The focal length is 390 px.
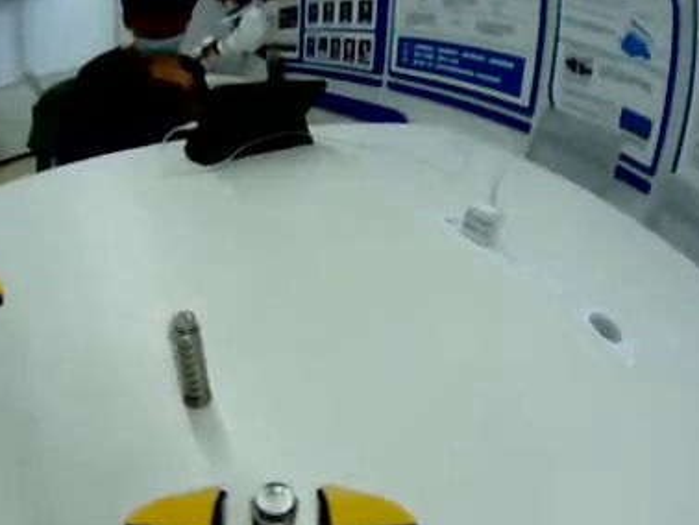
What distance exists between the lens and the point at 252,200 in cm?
42.9

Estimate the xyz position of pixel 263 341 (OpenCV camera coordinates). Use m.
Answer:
(-0.054, 0.050, 0.239)

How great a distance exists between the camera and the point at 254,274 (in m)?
0.302

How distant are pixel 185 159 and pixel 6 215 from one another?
0.286m

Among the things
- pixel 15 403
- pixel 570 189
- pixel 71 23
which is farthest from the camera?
pixel 71 23

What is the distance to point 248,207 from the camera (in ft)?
1.354

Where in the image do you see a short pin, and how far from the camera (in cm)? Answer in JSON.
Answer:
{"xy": [272, 518], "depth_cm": 9.7}

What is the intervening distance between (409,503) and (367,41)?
3.170 meters

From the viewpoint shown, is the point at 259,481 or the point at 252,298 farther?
the point at 252,298

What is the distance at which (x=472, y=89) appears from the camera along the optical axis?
2.191 m

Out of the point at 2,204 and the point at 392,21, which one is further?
the point at 392,21

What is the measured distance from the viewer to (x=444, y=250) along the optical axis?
1.257 feet

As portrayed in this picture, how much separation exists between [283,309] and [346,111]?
3.205 meters

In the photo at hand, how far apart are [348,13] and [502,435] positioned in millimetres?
3329

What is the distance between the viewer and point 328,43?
306.8 cm

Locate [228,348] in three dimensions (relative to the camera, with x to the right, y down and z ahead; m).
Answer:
(-0.074, 0.053, 0.228)

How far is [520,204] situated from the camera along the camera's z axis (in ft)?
1.864

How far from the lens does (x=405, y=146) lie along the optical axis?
761 millimetres
